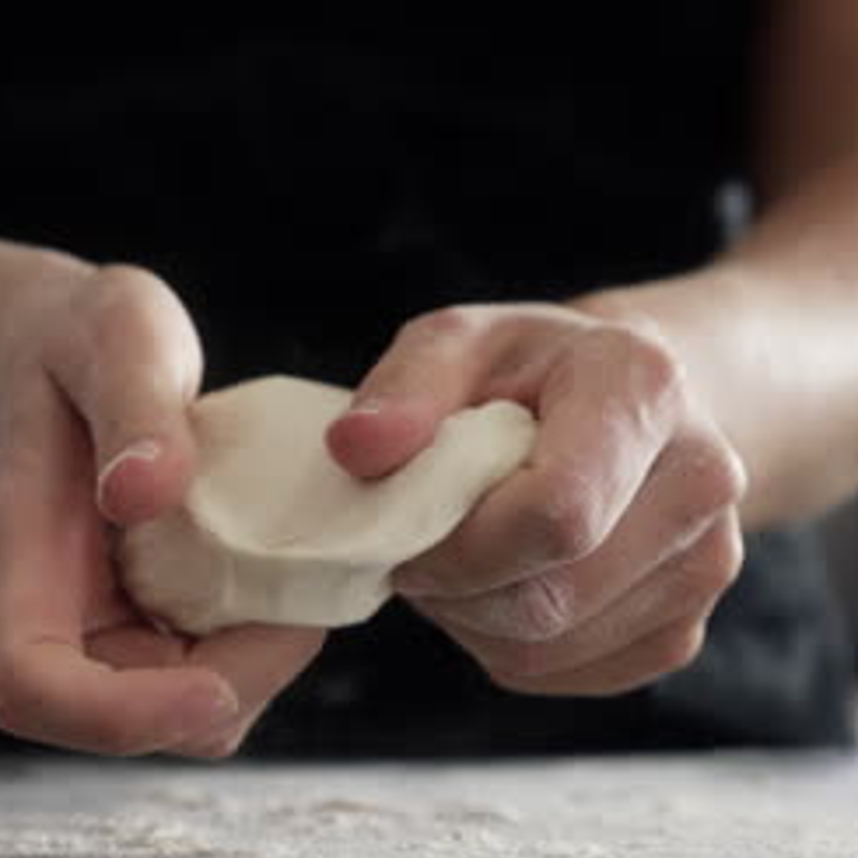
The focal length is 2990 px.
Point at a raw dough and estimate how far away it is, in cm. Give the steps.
Position in the image: (306, 509)
Edge pixels: (124, 572), (534, 436)
Apparent size = sqrt((534 - 124)^2 + (572 - 436)^2) = 432 px
True size: about 9.5 cm
Depth = focal length * true size / apparent size = 2990 * 9.5 / 432 = 65.8 cm
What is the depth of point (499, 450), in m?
0.635
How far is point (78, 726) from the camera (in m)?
0.608
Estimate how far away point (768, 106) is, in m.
0.979
